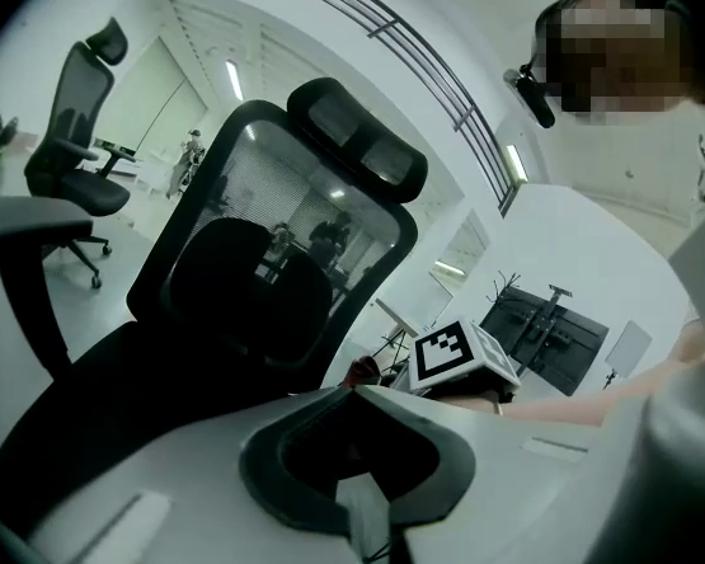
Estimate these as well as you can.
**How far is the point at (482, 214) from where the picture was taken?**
Looks like 2312mm.

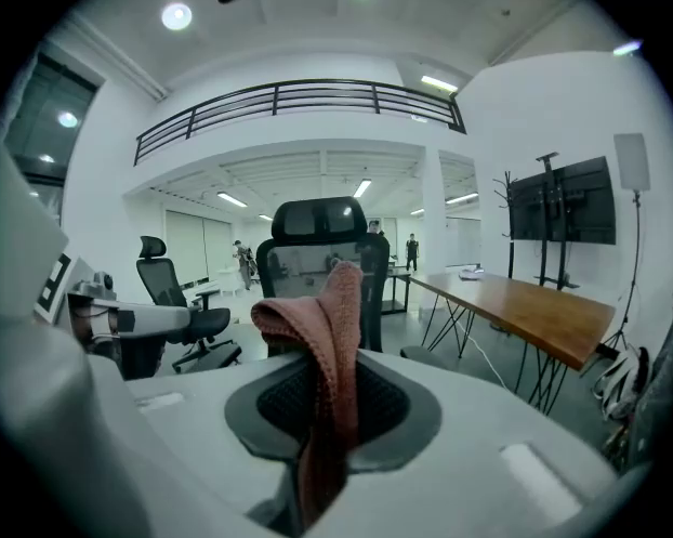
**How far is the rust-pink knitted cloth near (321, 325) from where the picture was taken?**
Looks like 94mm.

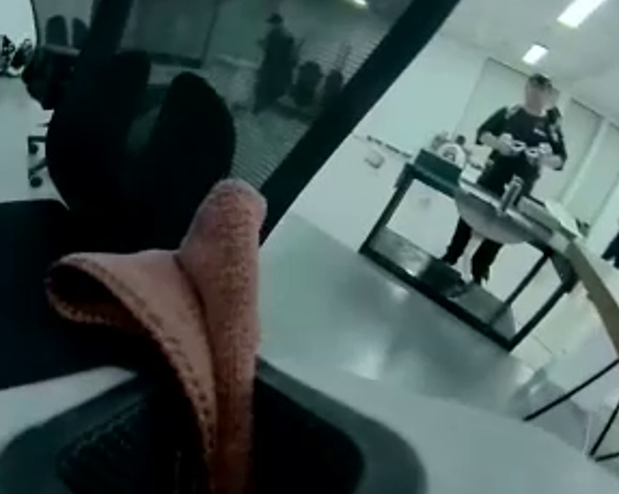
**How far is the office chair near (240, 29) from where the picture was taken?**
Looks like 266mm.

